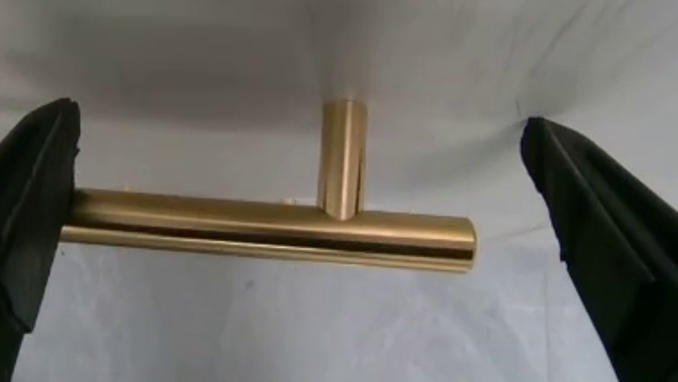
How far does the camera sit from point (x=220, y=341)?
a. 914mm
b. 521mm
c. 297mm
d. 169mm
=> b.
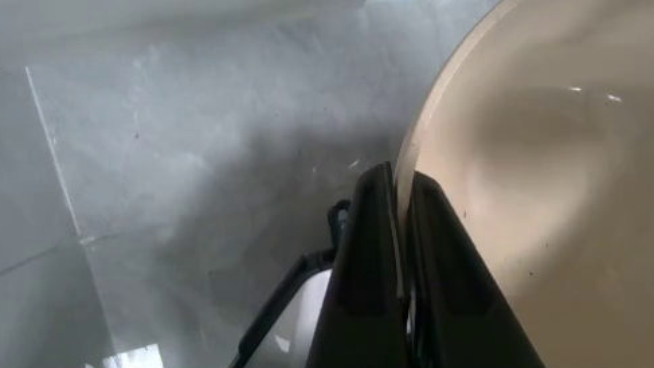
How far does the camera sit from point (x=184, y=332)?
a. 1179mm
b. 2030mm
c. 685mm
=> c.
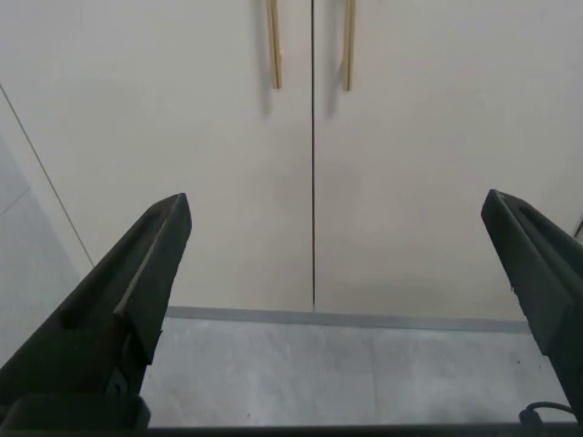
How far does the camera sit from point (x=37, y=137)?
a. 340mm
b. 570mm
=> b.
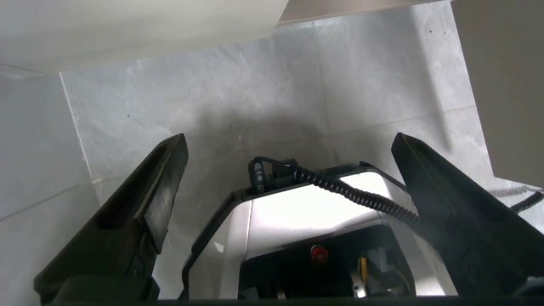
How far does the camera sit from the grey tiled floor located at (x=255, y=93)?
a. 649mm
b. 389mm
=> a.
